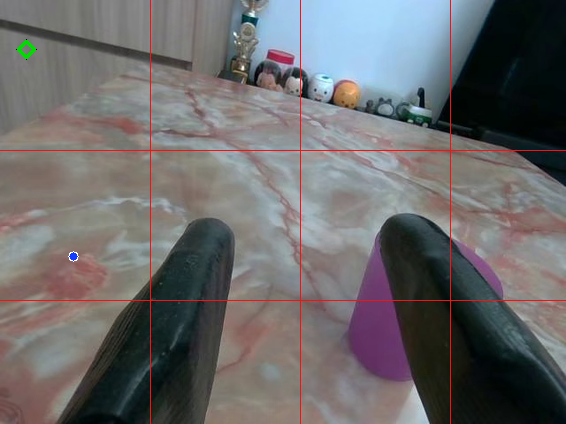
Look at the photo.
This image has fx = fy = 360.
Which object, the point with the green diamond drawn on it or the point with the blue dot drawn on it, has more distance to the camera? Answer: the point with the green diamond drawn on it
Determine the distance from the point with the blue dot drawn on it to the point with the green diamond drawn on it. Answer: 88.9 cm
